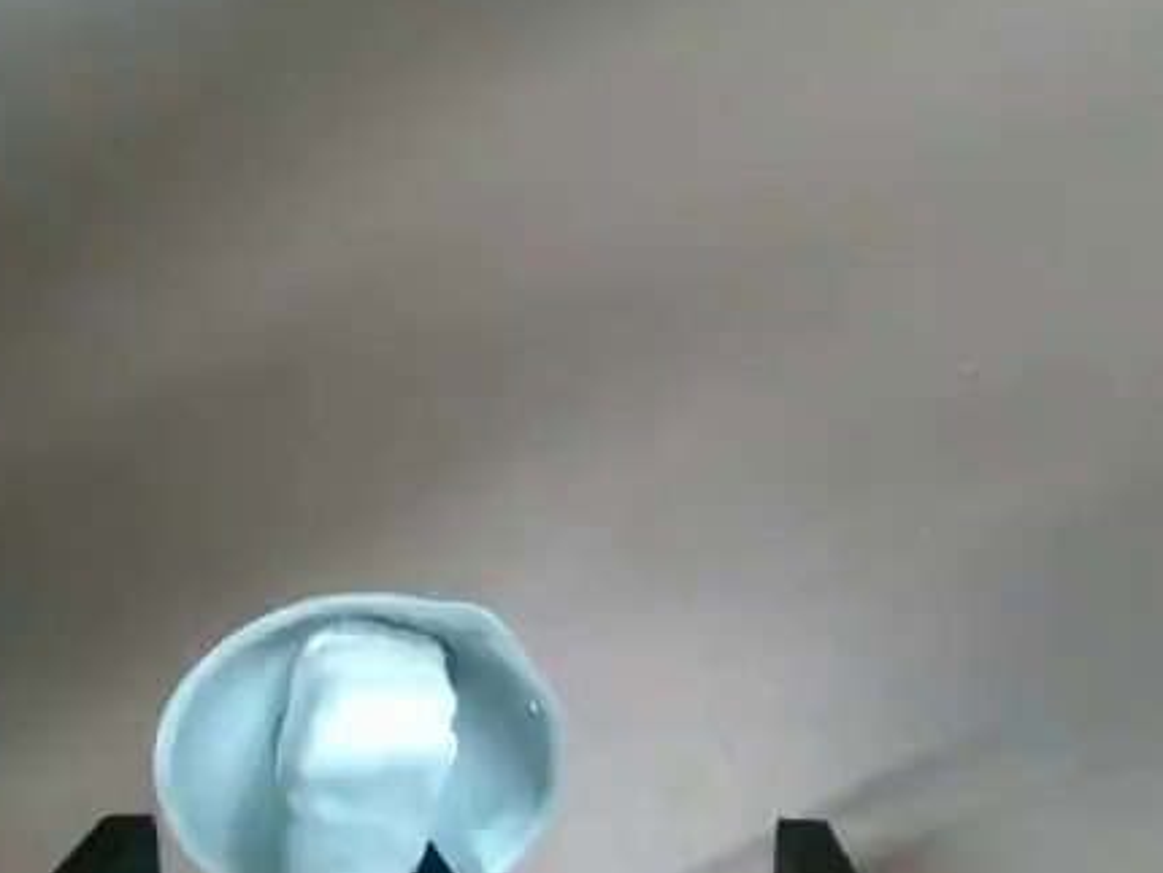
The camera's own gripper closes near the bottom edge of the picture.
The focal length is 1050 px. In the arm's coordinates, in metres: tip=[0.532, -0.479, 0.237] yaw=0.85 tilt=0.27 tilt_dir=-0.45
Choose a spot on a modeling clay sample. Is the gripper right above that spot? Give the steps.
Modeling clay sample: at (366, 758)
Where the gripper would land: (470, 629)
Error right in the image ≈ -0.020 m
Error up in the image ≈ -0.012 m
Image right, in the arm's axes = (cos(yaw), sin(yaw)) = (cos(0.85), sin(0.85)) = (0.660, 0.751)
Image up, in the arm's axes = (-sin(yaw), cos(yaw)) = (-0.751, 0.660)
Move = error right * image right + error up * image up = -0.020 * (0.660, 0.751) + (-0.012) * (-0.751, 0.660) = (-0.004, -0.023) m
Target = tip + move = (0.532, -0.479) + (-0.004, -0.023) = (0.528, -0.502) m
Length of the move = sqrt((-0.004)^2 + (-0.023)^2) = 0.023 m
Lined up (within 0.02 m)? 0.023 >= 0.02, so no
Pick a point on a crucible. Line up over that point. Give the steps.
Crucible: at (215, 768)
Where the gripper would land: (470, 629)
Error right in the image ≈ -0.050 m
Error up in the image ≈ -0.019 m
Image right, in the arm's axes = (cos(yaw), sin(yaw)) = (cos(0.85), sin(0.85)) = (0.660, 0.751)
Image up, in the arm's axes = (-sin(yaw), cos(yaw)) = (-0.751, 0.660)
Move = error right * image right + error up * image up = -0.050 * (0.660, 0.751) + (-0.019) * (-0.751, 0.660) = (-0.019, -0.050) m
Target = tip + move = (0.532, -0.479) + (-0.019, -0.050) = (0.513, -0.529) m
Length of the move = sqrt((-0.019)^2 + (-0.050)^2) = 0.053 m
Lined up already (within 0.02 m)? 0.053 >= 0.02, so no
